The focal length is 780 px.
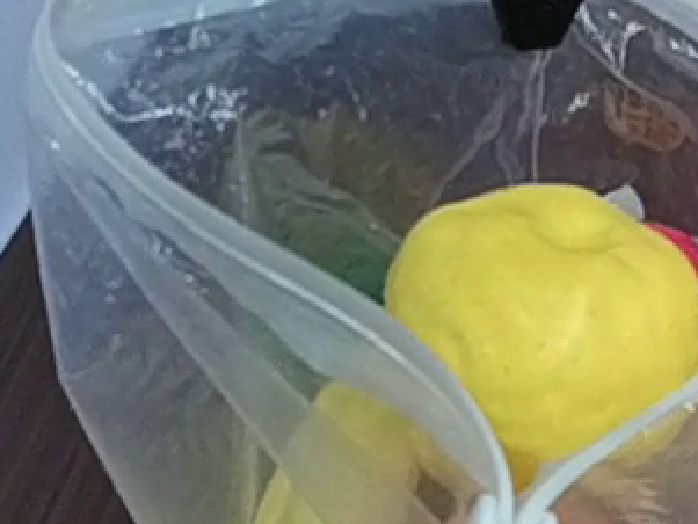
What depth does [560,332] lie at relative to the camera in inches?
5.32

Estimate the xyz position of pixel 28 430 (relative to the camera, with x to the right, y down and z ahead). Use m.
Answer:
(-0.199, 0.104, 0.451)

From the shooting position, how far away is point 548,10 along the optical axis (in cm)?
19.3

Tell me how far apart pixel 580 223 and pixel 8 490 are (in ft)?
1.321

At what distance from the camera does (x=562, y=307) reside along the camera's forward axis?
0.450 ft

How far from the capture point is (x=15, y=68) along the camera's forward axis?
617 millimetres

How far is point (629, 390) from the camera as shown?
131mm

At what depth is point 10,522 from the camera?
41.2 centimetres

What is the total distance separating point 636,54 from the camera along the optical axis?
208mm

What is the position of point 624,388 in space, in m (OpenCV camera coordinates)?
(0.048, 0.023, 0.131)

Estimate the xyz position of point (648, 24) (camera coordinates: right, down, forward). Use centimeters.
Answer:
(8.4, -6.8, 20.4)

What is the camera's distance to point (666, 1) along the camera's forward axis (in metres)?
0.198

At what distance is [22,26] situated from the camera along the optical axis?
619 mm
